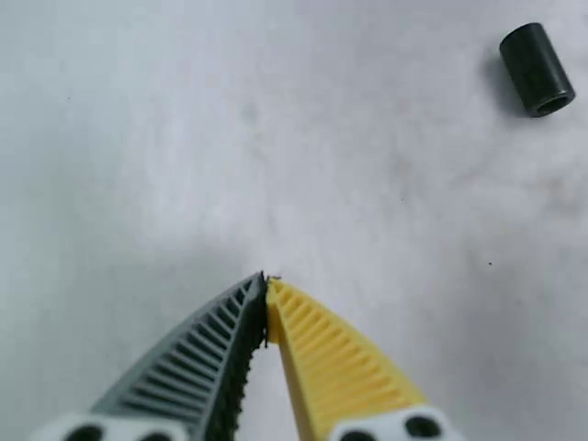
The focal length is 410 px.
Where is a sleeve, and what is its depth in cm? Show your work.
Position in the image: (537, 69)
Endpoints: (514, 29), (555, 111)
Apparent size = √((555 − 514)² + (111 − 29)²) = 92 px
Physical size ≈ 3.8 cm
Depth = focal length × physical size / apparent size = 410 × 3.8 / 92 = 16.9 cm
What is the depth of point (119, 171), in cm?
19.0
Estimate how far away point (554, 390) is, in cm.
14.9
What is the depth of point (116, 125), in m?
0.197
